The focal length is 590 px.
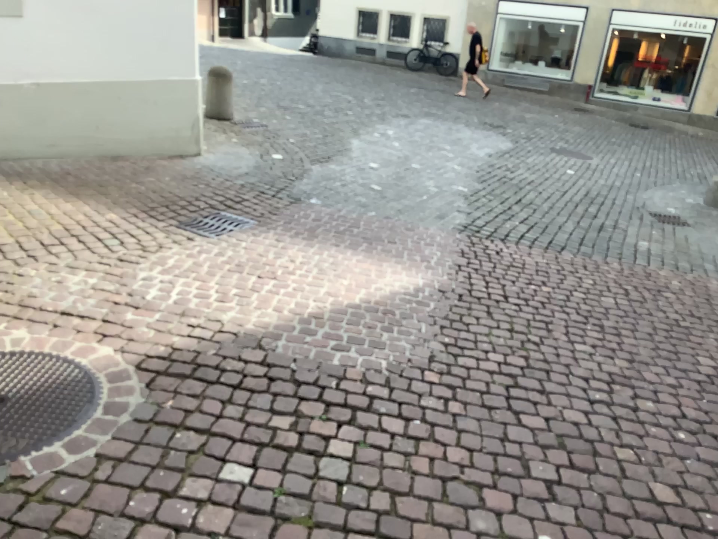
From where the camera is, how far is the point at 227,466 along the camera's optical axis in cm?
198

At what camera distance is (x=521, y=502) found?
79.4 inches

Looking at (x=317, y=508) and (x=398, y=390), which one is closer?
(x=317, y=508)

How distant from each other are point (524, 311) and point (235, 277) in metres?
1.78

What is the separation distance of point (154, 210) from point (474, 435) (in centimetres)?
310

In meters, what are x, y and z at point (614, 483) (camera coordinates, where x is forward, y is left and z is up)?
(2.18, -0.97, -0.79)

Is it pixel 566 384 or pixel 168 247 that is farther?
pixel 168 247

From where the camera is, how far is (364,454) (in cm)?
214

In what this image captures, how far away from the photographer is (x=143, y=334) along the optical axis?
107 inches

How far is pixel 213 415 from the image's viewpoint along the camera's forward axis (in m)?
2.23

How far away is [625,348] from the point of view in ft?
10.9

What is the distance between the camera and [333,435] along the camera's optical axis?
222cm

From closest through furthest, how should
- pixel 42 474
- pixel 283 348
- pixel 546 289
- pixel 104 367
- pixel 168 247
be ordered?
pixel 42 474
pixel 104 367
pixel 283 348
pixel 168 247
pixel 546 289

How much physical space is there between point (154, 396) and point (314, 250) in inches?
79.5

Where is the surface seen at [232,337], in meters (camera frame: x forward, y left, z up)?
(2.82, 0.58, -0.32)

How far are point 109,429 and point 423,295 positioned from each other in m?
2.10

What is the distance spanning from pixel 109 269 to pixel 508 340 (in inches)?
89.7

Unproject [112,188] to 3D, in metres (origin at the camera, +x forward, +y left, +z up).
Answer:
(4.86, 1.99, 0.68)

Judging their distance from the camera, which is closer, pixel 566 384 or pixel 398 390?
pixel 398 390

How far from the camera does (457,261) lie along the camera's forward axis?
172 inches

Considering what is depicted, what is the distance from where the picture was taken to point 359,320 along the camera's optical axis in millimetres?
3203

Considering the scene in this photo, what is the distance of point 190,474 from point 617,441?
1.71 m

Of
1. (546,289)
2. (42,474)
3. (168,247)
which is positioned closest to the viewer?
(42,474)
